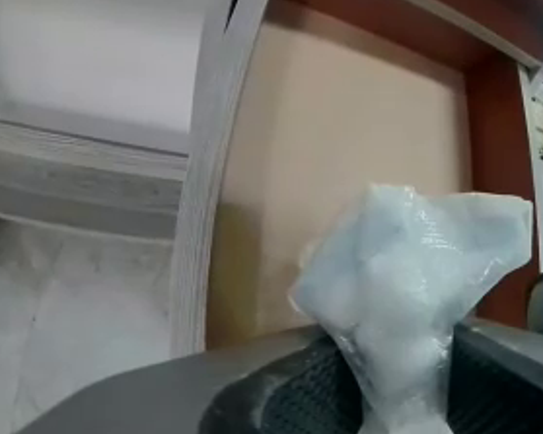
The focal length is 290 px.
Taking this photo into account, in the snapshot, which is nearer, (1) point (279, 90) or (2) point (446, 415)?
(2) point (446, 415)

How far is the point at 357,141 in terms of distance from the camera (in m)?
0.167

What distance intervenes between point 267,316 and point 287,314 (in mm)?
13

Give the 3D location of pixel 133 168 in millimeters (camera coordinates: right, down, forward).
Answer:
(-236, -74, 518)

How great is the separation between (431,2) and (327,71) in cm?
7.5

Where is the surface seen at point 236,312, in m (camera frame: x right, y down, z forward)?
(-0.018, 0.046, 0.149)

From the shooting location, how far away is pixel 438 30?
0.154 metres

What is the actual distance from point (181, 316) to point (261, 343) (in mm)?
27

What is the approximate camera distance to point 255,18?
105mm

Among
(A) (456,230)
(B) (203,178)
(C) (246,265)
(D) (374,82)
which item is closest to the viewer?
(A) (456,230)

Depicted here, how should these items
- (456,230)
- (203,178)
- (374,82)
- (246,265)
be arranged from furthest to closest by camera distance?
(374,82)
(246,265)
(203,178)
(456,230)

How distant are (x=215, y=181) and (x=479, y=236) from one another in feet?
0.282

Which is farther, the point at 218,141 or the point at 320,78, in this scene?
the point at 320,78

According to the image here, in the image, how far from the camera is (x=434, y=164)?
176 millimetres

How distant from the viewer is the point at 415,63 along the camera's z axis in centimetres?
18.2

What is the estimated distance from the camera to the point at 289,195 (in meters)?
0.158

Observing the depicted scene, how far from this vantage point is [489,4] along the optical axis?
0.107 meters

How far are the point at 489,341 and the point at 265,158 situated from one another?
0.131m

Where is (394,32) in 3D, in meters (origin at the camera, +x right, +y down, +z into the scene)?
(0.078, -0.133, 0.170)

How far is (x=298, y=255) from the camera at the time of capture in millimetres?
156

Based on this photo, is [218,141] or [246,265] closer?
[218,141]

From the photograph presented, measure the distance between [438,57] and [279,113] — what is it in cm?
14.2

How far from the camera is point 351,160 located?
0.545 ft
